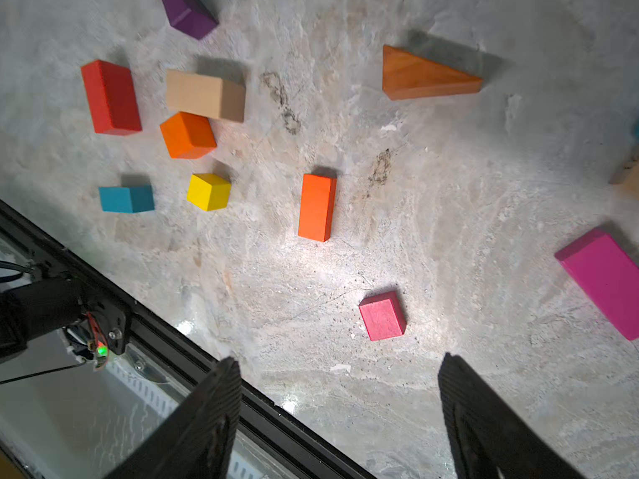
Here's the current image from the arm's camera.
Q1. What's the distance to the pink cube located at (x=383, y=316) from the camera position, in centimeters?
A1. About 22cm from the camera.

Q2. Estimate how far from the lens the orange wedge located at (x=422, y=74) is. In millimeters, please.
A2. Looks like 174mm.

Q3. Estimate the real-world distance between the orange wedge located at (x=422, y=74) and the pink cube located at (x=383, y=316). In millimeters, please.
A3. 164mm

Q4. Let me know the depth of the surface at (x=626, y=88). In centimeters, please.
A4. 15cm.

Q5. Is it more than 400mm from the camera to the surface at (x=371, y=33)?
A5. no

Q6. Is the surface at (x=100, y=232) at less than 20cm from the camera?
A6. no

